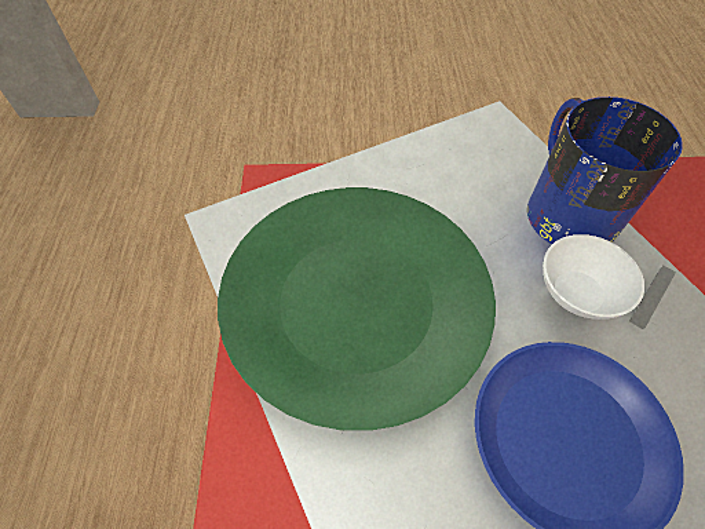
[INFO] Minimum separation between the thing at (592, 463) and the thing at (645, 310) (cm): 6
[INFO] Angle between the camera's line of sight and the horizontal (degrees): 57
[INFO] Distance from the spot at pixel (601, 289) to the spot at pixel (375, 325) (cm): 22
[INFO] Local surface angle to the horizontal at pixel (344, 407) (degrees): 25
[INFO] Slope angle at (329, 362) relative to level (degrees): 2
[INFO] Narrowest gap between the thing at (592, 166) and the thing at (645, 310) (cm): 5
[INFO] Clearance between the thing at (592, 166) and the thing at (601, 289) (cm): 1
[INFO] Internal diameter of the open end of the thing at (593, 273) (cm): 8
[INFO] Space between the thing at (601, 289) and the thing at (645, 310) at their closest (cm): 2
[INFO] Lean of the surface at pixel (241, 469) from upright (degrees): 90
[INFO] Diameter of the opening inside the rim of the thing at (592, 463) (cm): 15
